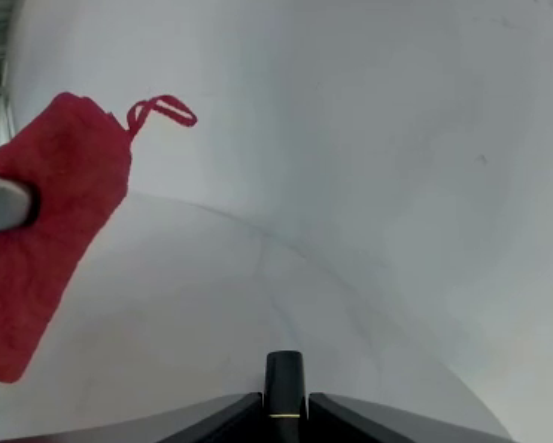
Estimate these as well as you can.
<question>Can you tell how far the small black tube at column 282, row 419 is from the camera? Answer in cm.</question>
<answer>7.8 centimeters</answer>
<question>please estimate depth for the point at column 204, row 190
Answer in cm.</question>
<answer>38.8 centimeters</answer>
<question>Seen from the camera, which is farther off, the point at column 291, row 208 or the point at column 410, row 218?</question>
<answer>the point at column 291, row 208</answer>
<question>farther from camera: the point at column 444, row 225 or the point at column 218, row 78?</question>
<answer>the point at column 218, row 78</answer>
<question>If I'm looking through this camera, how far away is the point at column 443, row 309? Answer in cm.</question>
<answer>22.9 centimeters</answer>
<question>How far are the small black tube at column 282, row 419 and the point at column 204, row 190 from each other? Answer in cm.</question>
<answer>36.4 centimeters</answer>
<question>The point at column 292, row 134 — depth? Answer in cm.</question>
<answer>27.4 centimeters</answer>
